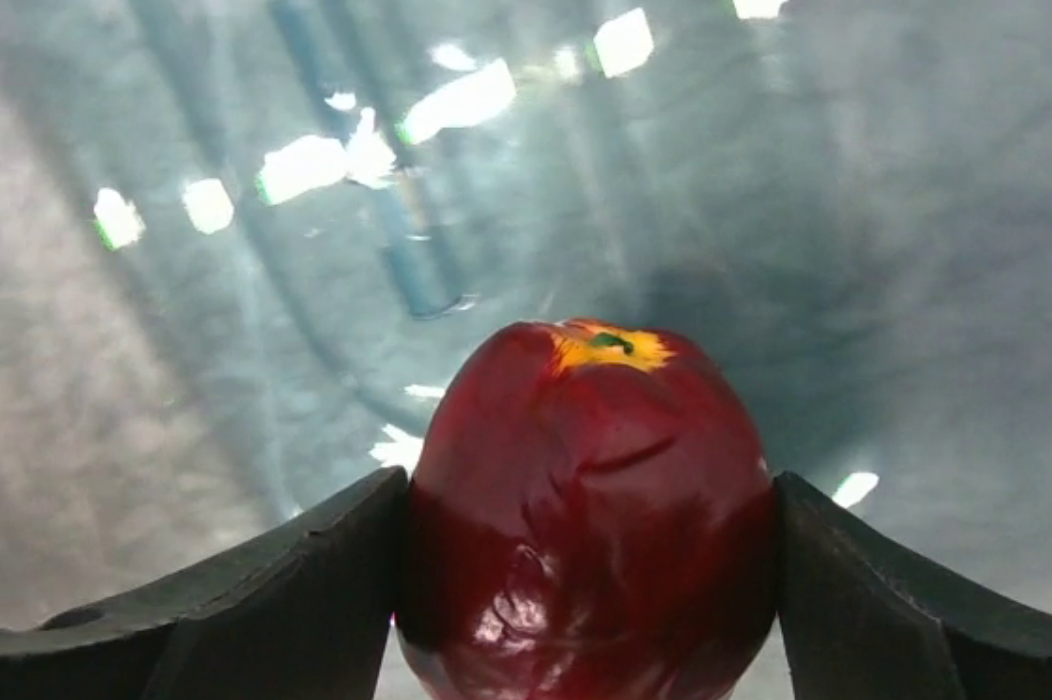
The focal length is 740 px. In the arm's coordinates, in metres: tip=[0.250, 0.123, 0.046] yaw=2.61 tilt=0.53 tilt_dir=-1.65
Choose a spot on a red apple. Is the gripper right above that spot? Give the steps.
Red apple: pixel (587, 588)
Going straight down, the gripper lands at: (585, 489)
Gap right in the picture ≈ 0.011 m
Gap up in the picture ≈ 0.004 m
Picture right, in the arm's axes = (cos(yaw), sin(yaw)) = (cos(2.61), sin(2.61)) = (-0.862, 0.507)
Picture up, in the arm's axes = (-sin(yaw), cos(yaw)) = (-0.507, -0.862)
Move = gap right * picture right + gap up * picture up = 0.011 * (-0.862, 0.507) + 0.004 * (-0.507, -0.862) = (-0.012, 0.002) m
Target = tip + move = (0.250, 0.123) + (-0.012, 0.002) = (0.238, 0.125) m
Length of the move = sqrt((-0.012)^2 + 0.002^2) = 0.012 m
Lined up (within 0.02 m)? 0.012 < 0.02, so yes
